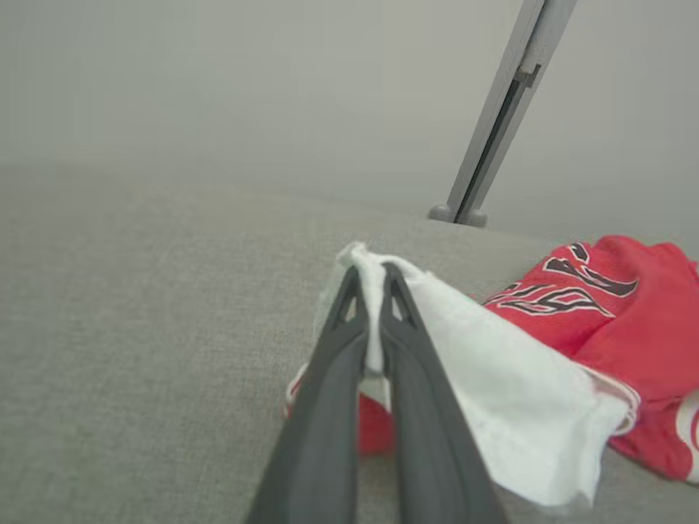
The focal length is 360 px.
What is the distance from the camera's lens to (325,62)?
20.61 inches

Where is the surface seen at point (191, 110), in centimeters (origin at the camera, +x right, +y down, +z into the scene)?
(-25.0, -24.3, 57.9)

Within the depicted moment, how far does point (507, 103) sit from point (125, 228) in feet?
1.897

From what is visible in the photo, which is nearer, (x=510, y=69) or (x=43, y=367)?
(x=43, y=367)

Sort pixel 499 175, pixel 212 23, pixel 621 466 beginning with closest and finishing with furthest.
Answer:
pixel 621 466 → pixel 212 23 → pixel 499 175

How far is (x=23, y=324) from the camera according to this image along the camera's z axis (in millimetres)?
200

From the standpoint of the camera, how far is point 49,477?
0.147 metres

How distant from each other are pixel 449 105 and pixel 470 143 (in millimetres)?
77

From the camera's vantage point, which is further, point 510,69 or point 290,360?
point 510,69

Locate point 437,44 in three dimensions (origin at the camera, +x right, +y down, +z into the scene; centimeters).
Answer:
(13.0, -32.1, 49.9)

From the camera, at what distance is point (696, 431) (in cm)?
19.0

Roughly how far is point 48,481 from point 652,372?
296mm

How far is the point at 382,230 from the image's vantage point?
0.332 meters

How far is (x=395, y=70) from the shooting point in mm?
524

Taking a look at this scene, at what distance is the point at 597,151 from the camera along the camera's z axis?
587 millimetres

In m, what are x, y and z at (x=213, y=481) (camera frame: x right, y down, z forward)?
(-0.056, 0.091, 0.153)

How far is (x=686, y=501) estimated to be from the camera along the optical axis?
0.541 ft

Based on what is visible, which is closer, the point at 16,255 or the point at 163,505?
the point at 163,505

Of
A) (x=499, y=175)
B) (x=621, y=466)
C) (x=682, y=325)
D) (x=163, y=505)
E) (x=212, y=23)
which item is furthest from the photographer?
(x=499, y=175)

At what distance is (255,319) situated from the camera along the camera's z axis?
0.729ft

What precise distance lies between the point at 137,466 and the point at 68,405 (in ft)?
0.155

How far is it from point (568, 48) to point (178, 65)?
1.938ft

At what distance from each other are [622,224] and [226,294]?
2.568 ft
